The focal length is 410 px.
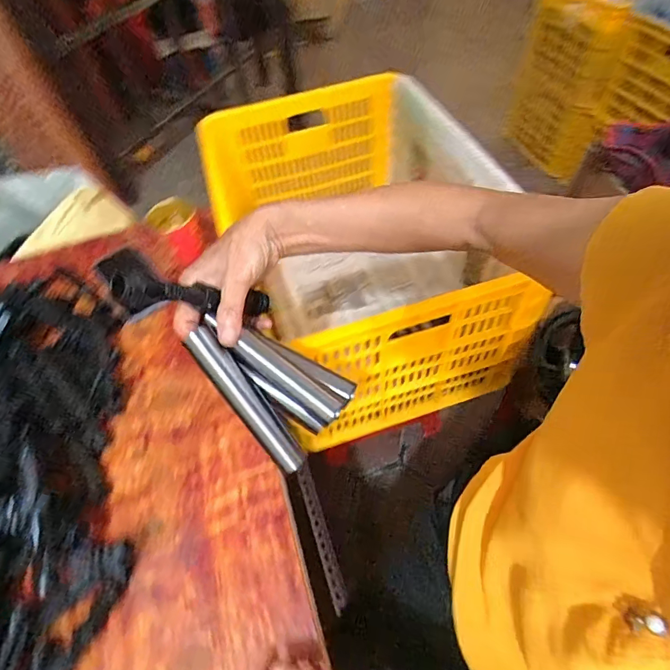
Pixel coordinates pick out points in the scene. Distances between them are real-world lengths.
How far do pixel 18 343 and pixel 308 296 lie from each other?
1.597 ft

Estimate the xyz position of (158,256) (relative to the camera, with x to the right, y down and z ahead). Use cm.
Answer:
(-29.1, -12.9, 68.3)

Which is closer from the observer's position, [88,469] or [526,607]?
[526,607]

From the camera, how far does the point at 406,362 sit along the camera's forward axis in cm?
58.3

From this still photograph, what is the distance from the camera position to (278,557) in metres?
0.432

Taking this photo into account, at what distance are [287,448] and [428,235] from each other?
233 millimetres

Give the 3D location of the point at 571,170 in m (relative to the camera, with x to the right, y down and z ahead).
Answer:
(0.997, -0.692, 1.751)

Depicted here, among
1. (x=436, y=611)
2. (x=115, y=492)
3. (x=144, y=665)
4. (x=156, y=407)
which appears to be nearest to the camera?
(x=144, y=665)

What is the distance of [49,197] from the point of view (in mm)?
926

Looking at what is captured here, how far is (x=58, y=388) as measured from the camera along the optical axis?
526 millimetres

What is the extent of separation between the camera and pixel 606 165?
96.8 cm

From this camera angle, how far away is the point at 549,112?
1.762m

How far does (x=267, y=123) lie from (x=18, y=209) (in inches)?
23.18

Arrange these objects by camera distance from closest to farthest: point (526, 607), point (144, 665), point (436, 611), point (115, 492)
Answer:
1. point (526, 607)
2. point (144, 665)
3. point (115, 492)
4. point (436, 611)

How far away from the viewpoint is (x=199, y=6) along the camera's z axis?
2.055 meters

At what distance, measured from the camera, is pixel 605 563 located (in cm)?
24.4

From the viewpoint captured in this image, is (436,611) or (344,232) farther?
(436,611)

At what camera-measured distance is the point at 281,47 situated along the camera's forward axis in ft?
7.454

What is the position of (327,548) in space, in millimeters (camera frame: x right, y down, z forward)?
(-17, 479, 931)

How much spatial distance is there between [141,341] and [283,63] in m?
2.445

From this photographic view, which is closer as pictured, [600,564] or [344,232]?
[600,564]

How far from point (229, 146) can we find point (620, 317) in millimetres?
815

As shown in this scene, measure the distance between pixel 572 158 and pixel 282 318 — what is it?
151.8cm
